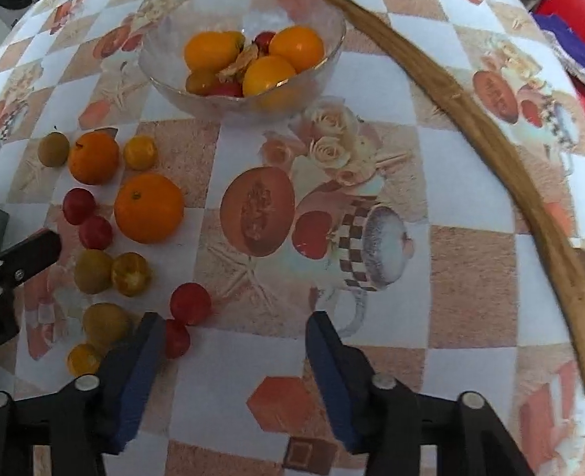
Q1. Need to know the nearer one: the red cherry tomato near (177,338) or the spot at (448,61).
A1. red cherry tomato near (177,338)

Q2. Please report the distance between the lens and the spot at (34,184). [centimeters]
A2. 19.5

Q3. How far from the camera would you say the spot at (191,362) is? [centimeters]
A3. 15.3

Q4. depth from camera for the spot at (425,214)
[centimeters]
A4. 17.2

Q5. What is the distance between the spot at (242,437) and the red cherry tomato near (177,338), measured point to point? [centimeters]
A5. 6.2

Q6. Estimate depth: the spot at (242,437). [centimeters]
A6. 14.1

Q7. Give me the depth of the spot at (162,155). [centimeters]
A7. 19.3

